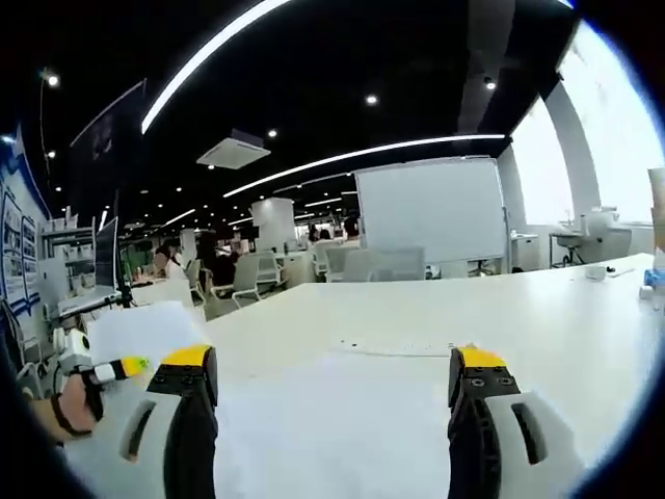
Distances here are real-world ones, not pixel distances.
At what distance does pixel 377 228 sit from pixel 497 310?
2.846 ft

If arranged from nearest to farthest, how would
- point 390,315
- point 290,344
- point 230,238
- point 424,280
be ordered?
point 290,344, point 390,315, point 424,280, point 230,238

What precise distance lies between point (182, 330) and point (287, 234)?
15.493 feet

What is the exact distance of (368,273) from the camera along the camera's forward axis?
1.147 metres

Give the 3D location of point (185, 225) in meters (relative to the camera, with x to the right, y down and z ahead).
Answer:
(-3.987, -0.746, 4.935)

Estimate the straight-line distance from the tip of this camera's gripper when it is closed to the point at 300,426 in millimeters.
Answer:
194

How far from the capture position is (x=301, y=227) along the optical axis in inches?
186.26

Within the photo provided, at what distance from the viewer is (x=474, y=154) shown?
4.142 meters

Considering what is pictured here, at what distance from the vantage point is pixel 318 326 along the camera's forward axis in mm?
567

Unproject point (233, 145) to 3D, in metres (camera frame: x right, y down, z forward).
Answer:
(-1.457, -1.575, 2.693)

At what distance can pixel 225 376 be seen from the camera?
1.070ft

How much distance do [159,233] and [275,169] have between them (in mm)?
3883

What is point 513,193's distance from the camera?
10.902 feet

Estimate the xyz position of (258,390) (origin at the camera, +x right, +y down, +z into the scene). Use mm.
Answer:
(-122, 225, 293)

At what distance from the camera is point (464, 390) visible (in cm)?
6.4

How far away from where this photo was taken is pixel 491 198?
3.393 ft

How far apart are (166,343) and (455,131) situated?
4575 mm

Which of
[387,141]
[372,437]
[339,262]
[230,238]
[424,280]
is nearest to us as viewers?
[372,437]

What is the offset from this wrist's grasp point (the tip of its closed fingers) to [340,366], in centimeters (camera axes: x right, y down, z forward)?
(0.2, 15.2, 23.3)

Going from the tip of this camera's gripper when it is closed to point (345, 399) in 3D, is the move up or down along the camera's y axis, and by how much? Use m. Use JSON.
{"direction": "down", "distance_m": 0.156}

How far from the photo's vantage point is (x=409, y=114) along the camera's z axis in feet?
9.238

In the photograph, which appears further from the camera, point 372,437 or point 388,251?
point 388,251

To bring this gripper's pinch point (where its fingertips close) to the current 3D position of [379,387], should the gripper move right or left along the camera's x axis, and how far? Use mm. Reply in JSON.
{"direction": "right", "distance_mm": 60}

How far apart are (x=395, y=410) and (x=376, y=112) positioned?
3522 mm

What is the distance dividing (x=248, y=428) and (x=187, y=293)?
6.822 feet

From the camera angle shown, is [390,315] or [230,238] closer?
[390,315]

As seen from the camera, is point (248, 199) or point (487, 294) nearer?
point (487, 294)
